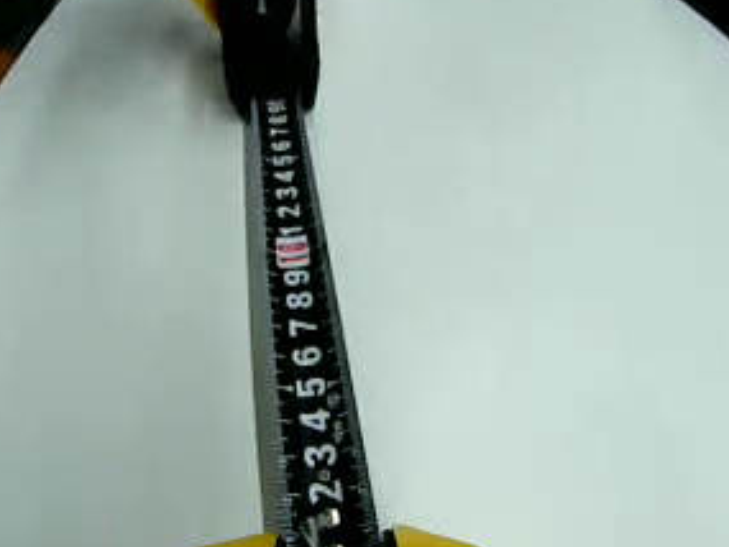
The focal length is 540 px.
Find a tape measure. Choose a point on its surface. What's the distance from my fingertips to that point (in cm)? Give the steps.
Where the fingertips would meet: pixel (353, 508), depth ≈ 12.5 cm
Tape measure: pixel (313, 458), depth ≈ 13.1 cm
Ahead = object depth - fingertip depth = 13.1 - 12.5 = 0.6 cm
Right of the fingertips ≈ -1.0 cm
Down from the fingertips ≈ -1.2 cm
Total distance = sqrt(ahead^2 + right^2 + down^2) = sqrt(0.6^2 + (-1.0)^2 + (-1.2)^2) = 1.7 cm
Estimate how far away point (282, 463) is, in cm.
13.1
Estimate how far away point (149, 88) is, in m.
0.279
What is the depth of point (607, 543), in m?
0.122
